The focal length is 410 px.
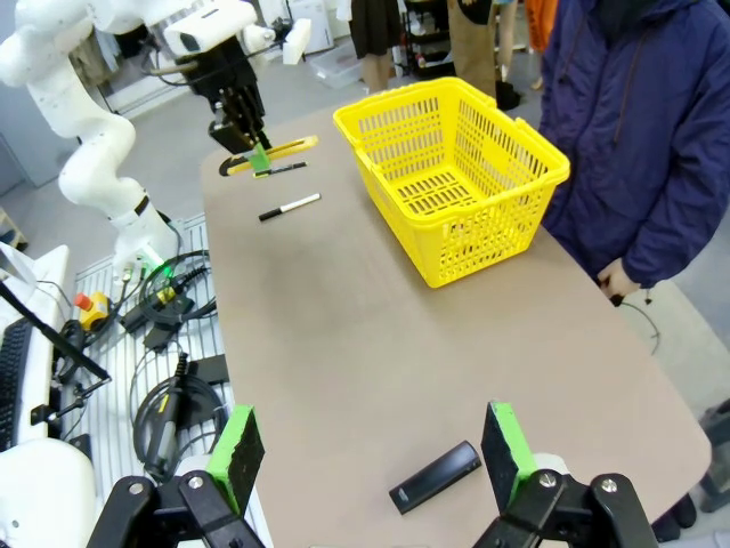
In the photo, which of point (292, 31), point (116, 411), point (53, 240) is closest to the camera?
point (292, 31)

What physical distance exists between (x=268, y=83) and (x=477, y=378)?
12.205 ft

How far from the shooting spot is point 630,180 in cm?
63.8

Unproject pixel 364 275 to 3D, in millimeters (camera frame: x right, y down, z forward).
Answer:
(0, -15, 701)

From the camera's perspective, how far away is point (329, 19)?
141.52 inches

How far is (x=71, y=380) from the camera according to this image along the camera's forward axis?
825 mm

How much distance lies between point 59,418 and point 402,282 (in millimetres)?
854

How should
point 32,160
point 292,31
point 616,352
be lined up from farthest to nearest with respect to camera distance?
point 32,160, point 616,352, point 292,31

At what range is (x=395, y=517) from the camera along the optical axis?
1.491 ft

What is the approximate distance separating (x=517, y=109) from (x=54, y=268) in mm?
2853

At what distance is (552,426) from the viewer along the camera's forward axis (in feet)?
1.60

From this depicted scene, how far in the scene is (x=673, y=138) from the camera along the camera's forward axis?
1.748 feet

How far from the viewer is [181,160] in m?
2.89

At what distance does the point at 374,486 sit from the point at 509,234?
40.7 centimetres

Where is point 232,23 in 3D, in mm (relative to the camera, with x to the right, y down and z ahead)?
(-123, -242, 315)

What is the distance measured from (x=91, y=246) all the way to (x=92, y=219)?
354 mm

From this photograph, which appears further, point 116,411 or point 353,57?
point 353,57

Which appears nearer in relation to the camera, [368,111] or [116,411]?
[368,111]

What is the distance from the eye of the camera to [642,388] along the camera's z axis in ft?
1.60

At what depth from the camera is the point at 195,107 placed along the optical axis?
3.51 metres

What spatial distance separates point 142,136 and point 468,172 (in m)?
3.69

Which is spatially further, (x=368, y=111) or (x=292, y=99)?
(x=292, y=99)

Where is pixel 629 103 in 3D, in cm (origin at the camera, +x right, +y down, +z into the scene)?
(45.7, -31.3, 56.1)
